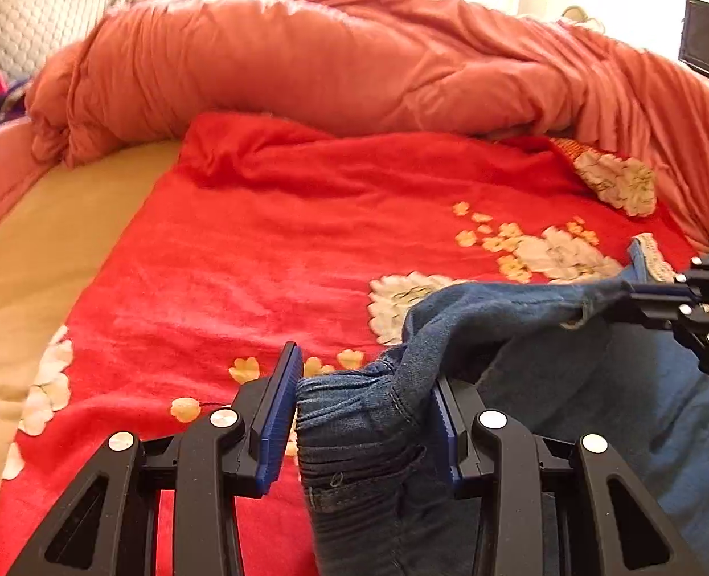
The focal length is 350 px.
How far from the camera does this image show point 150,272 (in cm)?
24.5

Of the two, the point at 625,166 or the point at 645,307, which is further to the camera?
the point at 625,166

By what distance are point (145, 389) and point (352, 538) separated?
0.479ft

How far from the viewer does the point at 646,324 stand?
140mm

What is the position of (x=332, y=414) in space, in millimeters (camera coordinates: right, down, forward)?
(-7, 40, 107)

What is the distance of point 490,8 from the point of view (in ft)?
1.566

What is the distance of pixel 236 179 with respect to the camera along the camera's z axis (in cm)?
37.5

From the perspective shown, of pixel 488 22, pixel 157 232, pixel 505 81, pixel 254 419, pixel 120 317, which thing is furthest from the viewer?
pixel 488 22

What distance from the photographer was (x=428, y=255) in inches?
12.57

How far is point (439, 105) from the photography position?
17.16 inches

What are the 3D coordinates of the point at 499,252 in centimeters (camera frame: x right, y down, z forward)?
(14.5, -3.4, 33.0)

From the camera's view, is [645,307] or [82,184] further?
[82,184]

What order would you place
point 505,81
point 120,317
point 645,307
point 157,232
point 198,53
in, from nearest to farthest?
point 645,307 < point 120,317 < point 157,232 < point 198,53 < point 505,81

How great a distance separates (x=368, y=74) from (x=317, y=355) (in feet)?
1.258

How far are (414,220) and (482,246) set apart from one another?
0.077m

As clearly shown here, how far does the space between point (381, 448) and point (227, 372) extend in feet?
0.425

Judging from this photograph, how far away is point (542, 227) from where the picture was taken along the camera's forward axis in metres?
0.375

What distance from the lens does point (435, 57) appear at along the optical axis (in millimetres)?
437

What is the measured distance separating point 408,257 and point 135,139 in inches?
19.07

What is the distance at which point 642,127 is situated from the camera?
442mm

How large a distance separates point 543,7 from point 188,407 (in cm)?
361.8

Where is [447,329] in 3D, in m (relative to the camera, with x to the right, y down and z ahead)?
(0.030, 0.014, 0.112)

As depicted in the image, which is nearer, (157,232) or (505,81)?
(157,232)
